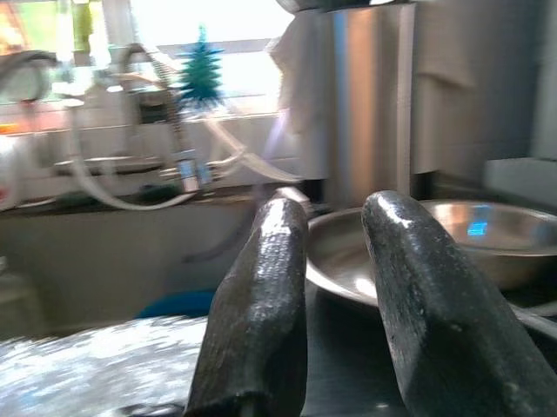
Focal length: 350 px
Query: Which is closer to where the photo was taken from, the surface at (108, 209) or the surface at (426, 308)?
1: the surface at (108, 209)
2: the surface at (426, 308)
Result: 2
Query: Compare the depth of the surface at (245, 145) and the surface at (446, 89); which is closer to the camera?
1: the surface at (446, 89)
2: the surface at (245, 145)
Result: 1
Query: If I'm looking through this camera, how far away is the surface at (297, 139)?
1: 13 cm
2: 48 cm
3: 25 cm
4: 91 cm
Result: 2
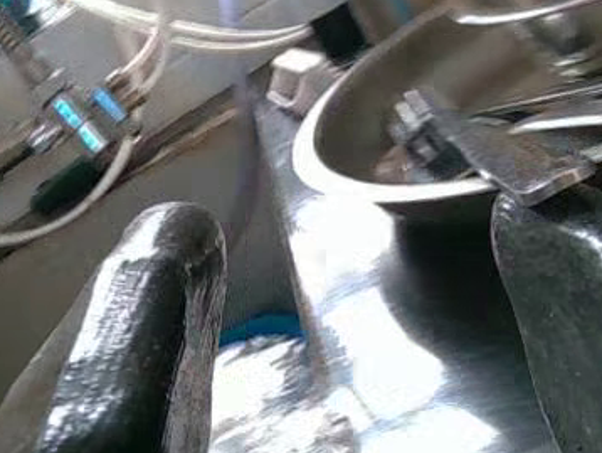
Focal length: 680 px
Query: Which is closer to where the photo was taken from, the surface at (343, 12) or the surface at (170, 115)?
1: the surface at (343, 12)
2: the surface at (170, 115)
Result: 1
Query: Compare the depth of the surface at (19, 160) and the surface at (231, 423); which is closer to the camera?
1: the surface at (19, 160)
2: the surface at (231, 423)
Result: 2
Query: If I'm looking through this camera, how far away is the surface at (296, 98)?
1: 68 cm
2: 37 cm
Result: 2
